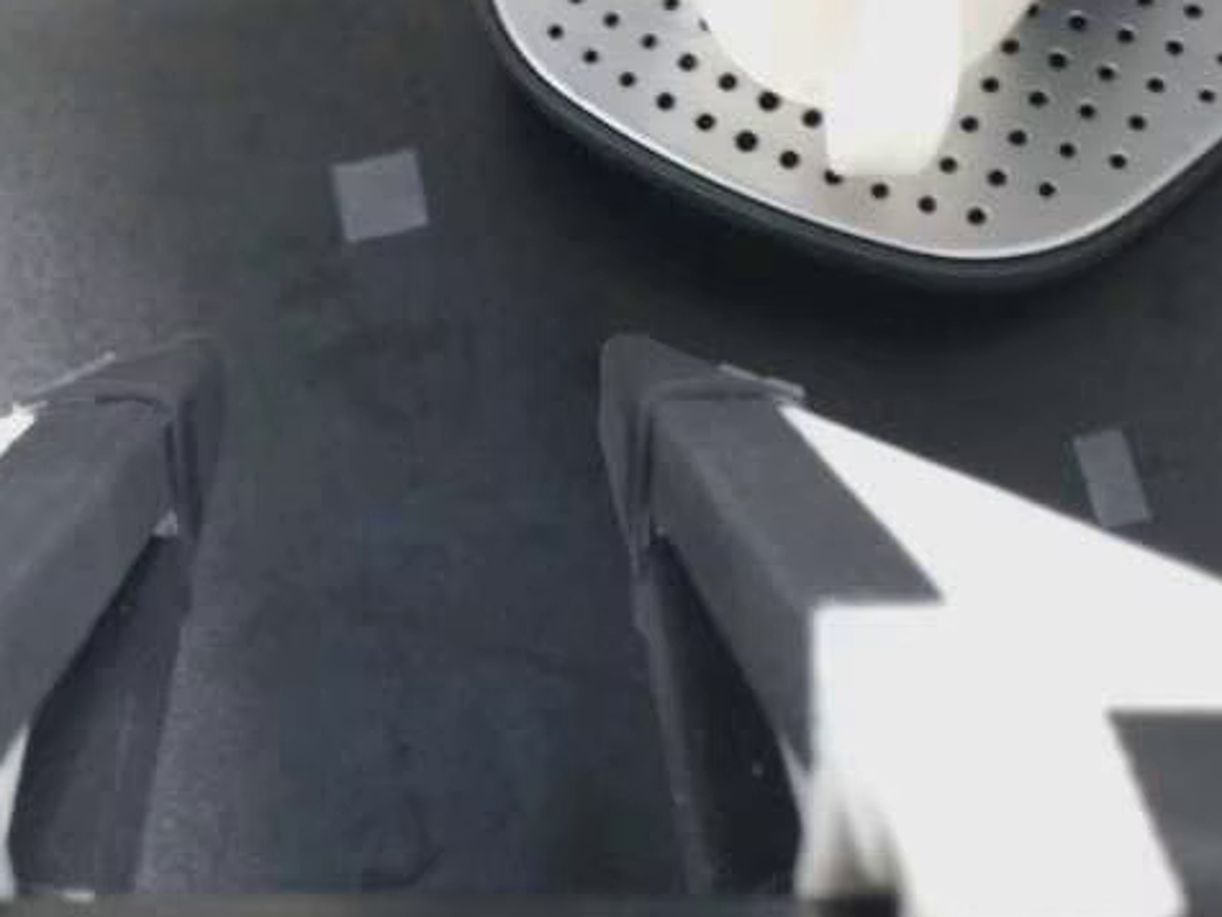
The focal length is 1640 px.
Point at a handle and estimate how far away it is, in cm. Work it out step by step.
Location: (892, 104)
Edge pixels: (850, 59), (957, 63)
Apparent span = sqrt((957 - 850)^2 + (63 - 59)^2) = 107 px
True span ≈ 1.6 cm
Depth = focal length * true span / apparent span = 1640 * 1.6 / 107 = 24.5 cm
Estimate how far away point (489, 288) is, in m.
0.361
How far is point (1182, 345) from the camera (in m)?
0.335
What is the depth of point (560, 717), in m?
0.334
